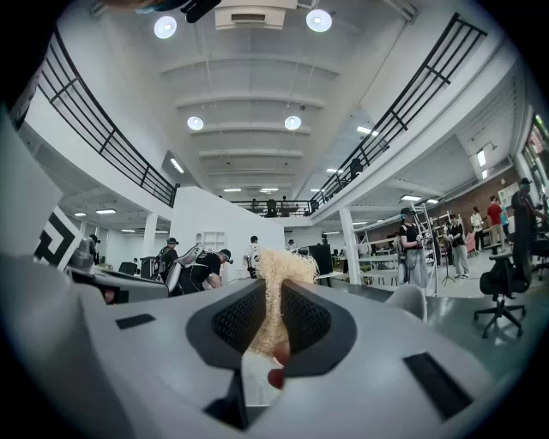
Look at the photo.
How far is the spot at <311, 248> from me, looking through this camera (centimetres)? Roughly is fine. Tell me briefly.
The spot at <311, 248> has a depth from the camera of 189 centimetres.
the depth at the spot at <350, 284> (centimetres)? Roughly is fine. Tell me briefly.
The distance between the lens and the spot at <350, 284> is 322 centimetres.
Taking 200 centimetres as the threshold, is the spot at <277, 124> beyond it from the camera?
Yes.
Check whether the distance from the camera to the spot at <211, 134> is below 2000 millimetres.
No.
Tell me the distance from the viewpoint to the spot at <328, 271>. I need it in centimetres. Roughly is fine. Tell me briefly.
Seen from the camera, the spot at <328, 271> lies at a depth of 182 centimetres.
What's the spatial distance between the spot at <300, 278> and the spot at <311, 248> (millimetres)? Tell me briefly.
The real-world distance between the spot at <300, 278> and the spot at <311, 248> is approximately 1924 millimetres.
